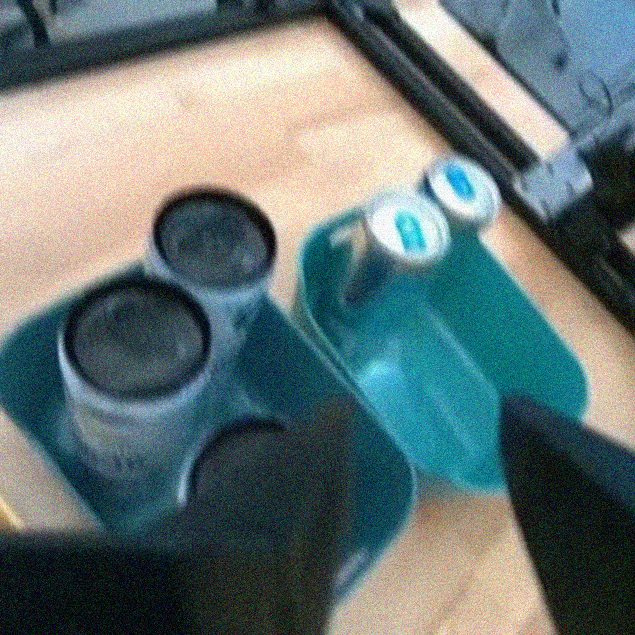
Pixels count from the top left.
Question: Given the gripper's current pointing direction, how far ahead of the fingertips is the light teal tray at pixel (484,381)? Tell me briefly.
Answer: Roughly 323 mm ahead of the tips.

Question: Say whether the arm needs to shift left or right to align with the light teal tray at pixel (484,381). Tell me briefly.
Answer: Right.

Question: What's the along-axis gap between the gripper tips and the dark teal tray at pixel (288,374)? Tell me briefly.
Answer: 220 mm more.

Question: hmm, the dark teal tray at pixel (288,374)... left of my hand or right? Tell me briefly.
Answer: Hmm, left.

